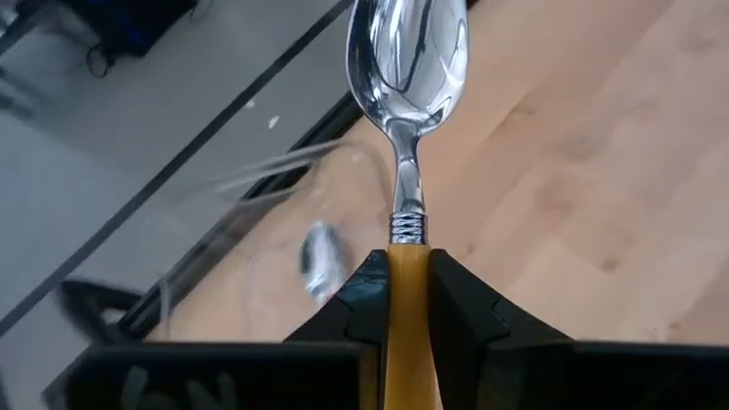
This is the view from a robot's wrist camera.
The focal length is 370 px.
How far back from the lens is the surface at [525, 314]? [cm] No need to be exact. 7 centimetres
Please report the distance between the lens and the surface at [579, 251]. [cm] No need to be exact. 27 centimetres
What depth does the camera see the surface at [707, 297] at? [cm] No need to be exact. 24 centimetres
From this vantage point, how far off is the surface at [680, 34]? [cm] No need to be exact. 32 centimetres
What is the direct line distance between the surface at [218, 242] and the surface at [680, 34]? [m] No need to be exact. 0.45 metres
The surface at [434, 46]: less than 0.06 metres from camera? no
